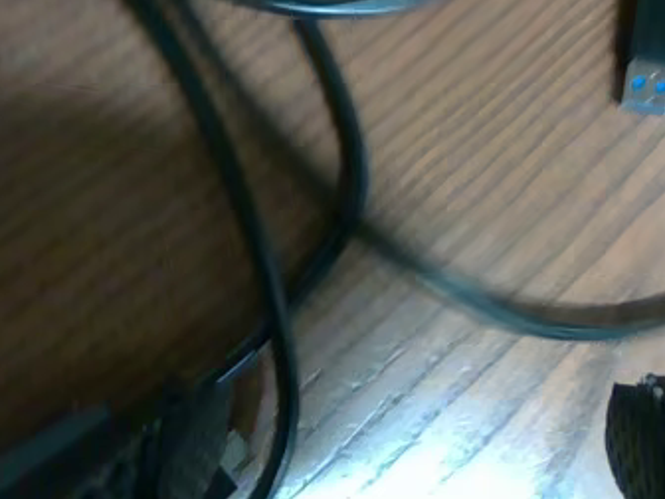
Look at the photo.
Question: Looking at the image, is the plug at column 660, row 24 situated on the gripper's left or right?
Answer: right

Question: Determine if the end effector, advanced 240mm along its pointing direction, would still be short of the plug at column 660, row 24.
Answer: no

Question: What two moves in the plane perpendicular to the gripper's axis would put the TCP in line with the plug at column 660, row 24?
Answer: right by 65mm, up by 35mm

